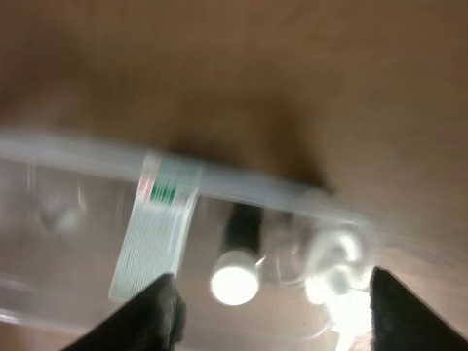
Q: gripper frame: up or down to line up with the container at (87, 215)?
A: down
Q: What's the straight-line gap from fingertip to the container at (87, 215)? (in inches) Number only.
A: 11.2
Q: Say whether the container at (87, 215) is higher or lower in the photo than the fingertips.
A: higher
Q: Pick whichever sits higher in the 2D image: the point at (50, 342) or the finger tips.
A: the finger tips
